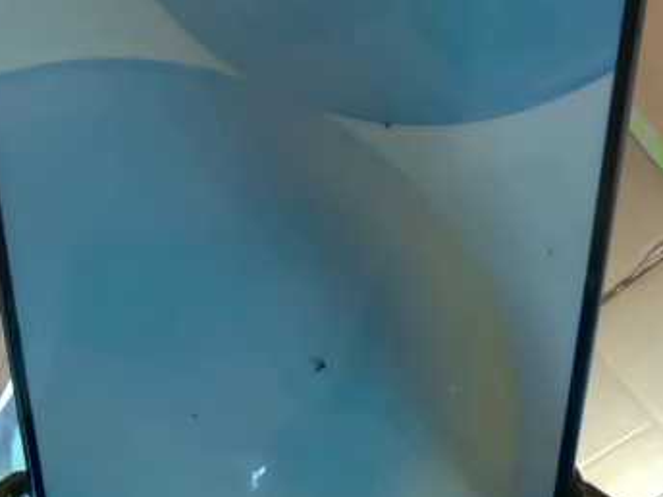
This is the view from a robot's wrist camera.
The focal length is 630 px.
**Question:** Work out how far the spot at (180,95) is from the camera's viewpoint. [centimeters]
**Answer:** Roughly 6.4 centimetres

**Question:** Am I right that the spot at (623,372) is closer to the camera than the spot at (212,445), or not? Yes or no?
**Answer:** No

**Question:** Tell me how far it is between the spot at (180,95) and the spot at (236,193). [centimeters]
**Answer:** Roughly 1.1 centimetres

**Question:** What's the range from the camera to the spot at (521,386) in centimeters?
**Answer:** Roughly 7.5 centimetres

